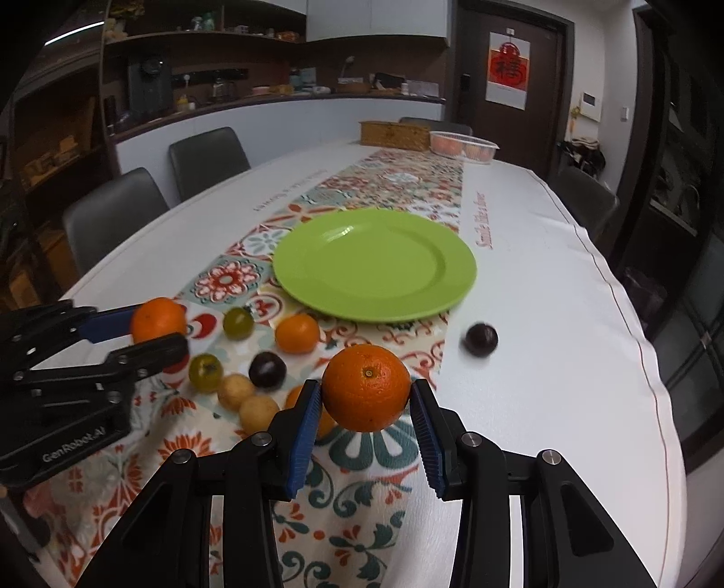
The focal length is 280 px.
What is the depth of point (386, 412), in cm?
10.8
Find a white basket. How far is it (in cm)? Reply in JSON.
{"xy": [453, 145], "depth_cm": 80.3}
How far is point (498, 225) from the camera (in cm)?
42.0
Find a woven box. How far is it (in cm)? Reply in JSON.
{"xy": [378, 133], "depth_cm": 89.6}
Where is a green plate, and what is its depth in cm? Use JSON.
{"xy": [365, 264], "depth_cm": 30.3}
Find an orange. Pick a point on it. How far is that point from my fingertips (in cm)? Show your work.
Where the fingertips would meet: pixel (368, 388), depth ≈ 12.9 cm
Orange: pixel (365, 382), depth ≈ 10.8 cm
Ahead = object depth − fingertip depth = 10.8 − 12.9 = -2.1 cm
Right of the fingertips ≈ -0.1 cm
Down from the fingertips ≈ -0.8 cm
Straight-line distance = √(ahead² + right² + down²) = √((-2.1)² + (-0.1)² + (-0.8)²) = 2.2 cm
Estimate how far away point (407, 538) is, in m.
0.12
